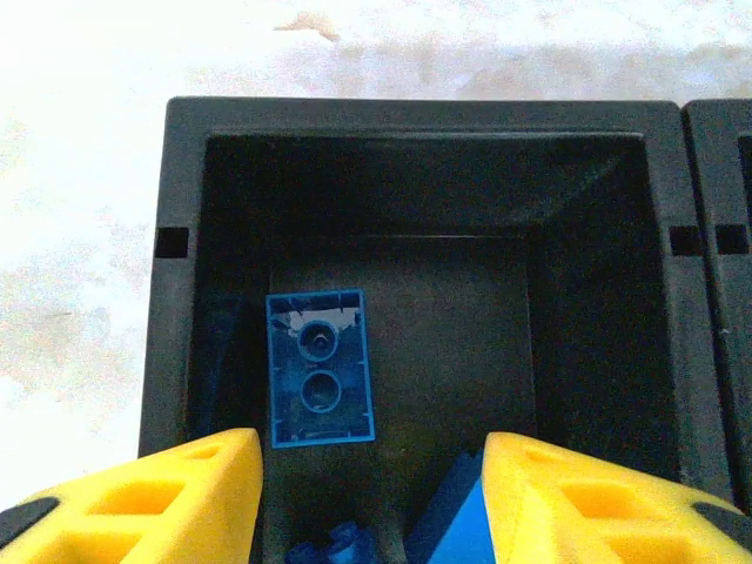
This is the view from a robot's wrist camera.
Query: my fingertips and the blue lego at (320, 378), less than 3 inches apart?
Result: yes
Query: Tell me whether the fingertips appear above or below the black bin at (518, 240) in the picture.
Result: below
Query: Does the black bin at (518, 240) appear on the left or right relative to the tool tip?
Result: right
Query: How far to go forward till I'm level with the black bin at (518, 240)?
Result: 98 millimeters
